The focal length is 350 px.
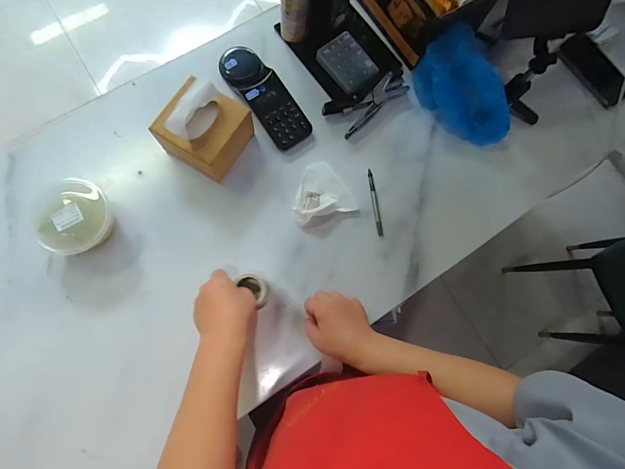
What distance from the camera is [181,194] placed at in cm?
60.5

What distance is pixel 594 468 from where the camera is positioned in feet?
0.74

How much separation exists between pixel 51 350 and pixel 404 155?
676 mm

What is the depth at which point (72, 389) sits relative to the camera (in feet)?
1.80

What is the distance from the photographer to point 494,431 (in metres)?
0.29

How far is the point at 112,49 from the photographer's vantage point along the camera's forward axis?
1635 millimetres

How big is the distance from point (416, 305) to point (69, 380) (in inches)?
48.22

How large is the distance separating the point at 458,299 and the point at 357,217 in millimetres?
978

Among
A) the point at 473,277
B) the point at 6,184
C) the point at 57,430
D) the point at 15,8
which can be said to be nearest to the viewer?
the point at 57,430

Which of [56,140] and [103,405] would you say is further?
[56,140]

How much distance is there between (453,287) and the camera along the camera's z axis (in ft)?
4.57

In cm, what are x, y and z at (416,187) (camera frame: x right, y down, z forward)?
(19.1, -8.6, 64.4)

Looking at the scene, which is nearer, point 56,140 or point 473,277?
point 56,140

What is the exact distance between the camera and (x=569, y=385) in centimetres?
35.6

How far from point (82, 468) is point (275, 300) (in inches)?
14.85

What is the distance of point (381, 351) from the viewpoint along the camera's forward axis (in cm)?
46.5

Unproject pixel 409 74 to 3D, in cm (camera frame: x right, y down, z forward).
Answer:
(19.1, -31.6, 69.2)

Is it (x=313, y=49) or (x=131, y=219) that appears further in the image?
(x=313, y=49)

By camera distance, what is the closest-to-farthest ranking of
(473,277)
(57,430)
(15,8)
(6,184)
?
1. (57,430)
2. (6,184)
3. (473,277)
4. (15,8)

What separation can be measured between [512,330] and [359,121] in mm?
1184

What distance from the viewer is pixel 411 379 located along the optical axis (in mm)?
363

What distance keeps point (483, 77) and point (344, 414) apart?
1.949ft

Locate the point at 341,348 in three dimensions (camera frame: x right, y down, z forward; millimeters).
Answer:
(40, 157, 485)
